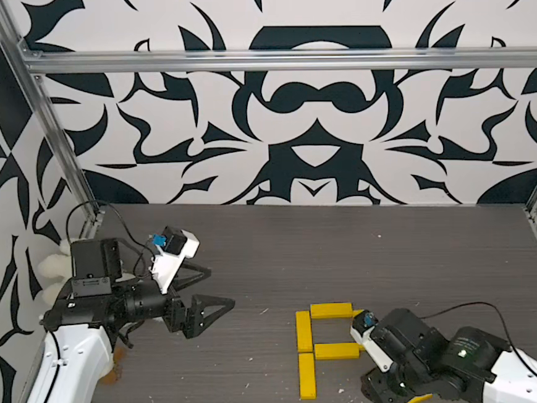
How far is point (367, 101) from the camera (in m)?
1.046
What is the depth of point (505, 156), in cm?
115.2
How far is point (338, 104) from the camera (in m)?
1.055
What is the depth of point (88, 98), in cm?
103.2
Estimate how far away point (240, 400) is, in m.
0.908
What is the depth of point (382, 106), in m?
1.048
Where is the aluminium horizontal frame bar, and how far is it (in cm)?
(130, 59), 94.4 cm
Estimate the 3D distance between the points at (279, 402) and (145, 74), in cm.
72.6
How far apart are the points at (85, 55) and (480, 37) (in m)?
0.801
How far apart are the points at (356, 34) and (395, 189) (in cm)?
42.3
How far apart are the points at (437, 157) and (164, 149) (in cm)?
67.2
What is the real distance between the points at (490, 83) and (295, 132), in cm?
43.7
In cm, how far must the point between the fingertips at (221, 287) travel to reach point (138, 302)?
14.1
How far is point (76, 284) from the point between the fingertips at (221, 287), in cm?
22.0
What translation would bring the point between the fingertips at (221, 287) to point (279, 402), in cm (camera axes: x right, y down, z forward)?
9.0, 23.3, 14.6
